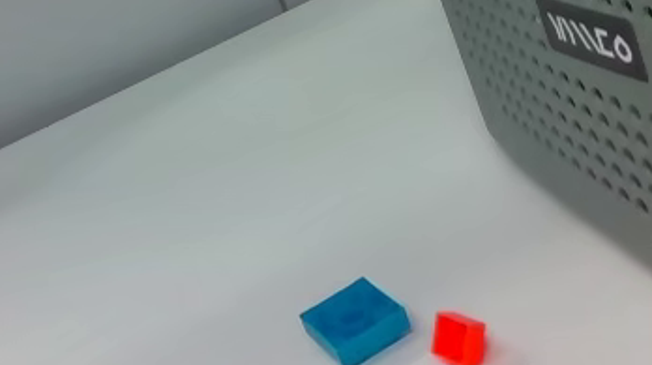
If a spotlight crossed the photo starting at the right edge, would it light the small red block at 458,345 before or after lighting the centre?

before

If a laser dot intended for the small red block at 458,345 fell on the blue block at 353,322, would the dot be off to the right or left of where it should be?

left

